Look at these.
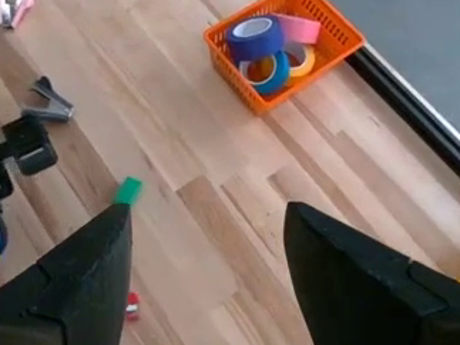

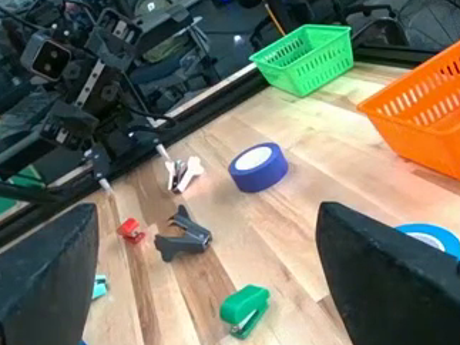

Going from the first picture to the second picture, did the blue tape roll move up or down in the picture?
down

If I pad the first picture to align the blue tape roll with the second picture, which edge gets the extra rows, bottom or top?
top

